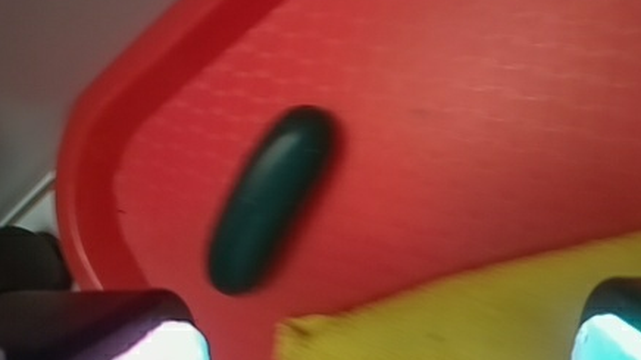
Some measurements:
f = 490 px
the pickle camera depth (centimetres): 17.4
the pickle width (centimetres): 2.7
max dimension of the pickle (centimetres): 8.0
